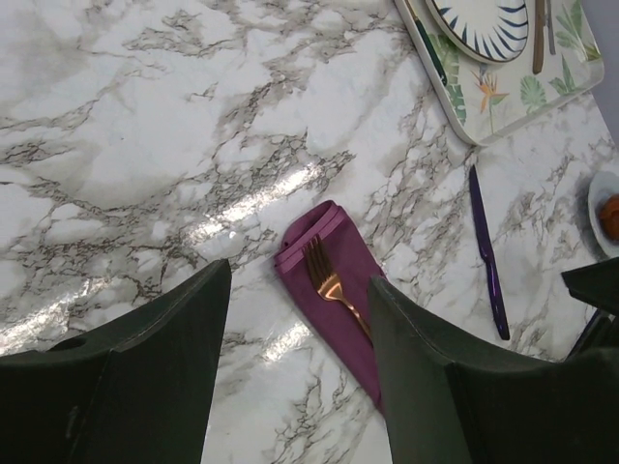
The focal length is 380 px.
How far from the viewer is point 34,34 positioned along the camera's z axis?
26.3cm

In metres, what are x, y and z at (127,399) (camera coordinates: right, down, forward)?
(-0.034, 0.030, 0.070)

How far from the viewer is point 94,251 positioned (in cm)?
26.1

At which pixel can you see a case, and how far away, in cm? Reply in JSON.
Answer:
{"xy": [298, 285], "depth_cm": 31.8}

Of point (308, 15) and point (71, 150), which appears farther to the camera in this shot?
point (308, 15)

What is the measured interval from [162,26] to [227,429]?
12.82 inches

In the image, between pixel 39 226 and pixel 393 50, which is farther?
pixel 393 50

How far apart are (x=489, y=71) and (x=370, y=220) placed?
1.008 ft

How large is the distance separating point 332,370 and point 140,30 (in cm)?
32.5

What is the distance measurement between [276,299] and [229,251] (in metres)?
0.056

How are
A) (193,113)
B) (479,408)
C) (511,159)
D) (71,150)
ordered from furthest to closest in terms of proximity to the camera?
(511,159), (193,113), (71,150), (479,408)

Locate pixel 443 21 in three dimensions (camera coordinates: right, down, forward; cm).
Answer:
(15.7, -25.7, 44.9)

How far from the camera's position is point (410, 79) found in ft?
1.453

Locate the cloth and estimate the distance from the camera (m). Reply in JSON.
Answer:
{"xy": [354, 265], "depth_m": 0.349}

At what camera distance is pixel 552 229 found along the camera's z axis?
0.538 metres

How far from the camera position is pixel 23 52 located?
258 mm

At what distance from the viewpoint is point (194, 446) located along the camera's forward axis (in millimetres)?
108

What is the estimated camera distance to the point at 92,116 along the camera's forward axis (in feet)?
0.895

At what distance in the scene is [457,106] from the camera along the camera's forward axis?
0.470 metres
